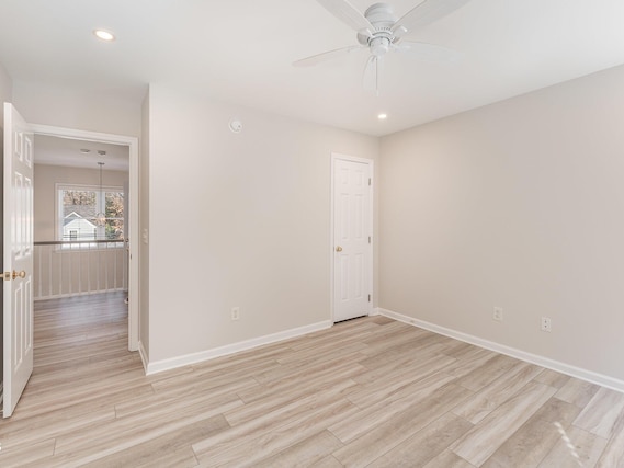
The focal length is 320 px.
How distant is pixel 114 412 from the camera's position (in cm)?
221

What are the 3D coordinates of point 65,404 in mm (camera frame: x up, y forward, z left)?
(-1210, 2289, 1743)

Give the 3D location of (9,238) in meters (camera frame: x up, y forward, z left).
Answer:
(-0.03, 2.05, 1.91)

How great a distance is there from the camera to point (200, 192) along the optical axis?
300cm

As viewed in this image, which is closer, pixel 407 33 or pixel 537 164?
pixel 407 33

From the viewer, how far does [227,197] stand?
10.4ft

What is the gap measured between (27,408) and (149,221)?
4.97ft

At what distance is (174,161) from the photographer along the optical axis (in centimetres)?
286

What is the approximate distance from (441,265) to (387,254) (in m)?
0.82

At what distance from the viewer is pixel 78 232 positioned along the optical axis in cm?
650

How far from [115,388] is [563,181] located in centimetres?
404

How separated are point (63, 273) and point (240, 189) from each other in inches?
175

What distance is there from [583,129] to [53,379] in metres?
4.79

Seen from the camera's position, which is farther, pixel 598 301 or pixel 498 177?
pixel 498 177

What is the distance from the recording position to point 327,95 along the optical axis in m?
2.99

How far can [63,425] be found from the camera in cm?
206

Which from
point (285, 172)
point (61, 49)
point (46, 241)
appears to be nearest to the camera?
point (61, 49)

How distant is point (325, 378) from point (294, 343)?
0.83 meters

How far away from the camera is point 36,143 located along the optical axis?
4528 mm

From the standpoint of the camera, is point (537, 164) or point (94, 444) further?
point (537, 164)

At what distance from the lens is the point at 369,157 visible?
4.30m

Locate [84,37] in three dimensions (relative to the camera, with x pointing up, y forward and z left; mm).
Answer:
(1266, 2089, 1464)

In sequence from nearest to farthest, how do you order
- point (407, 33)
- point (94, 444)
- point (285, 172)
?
point (407, 33) → point (94, 444) → point (285, 172)
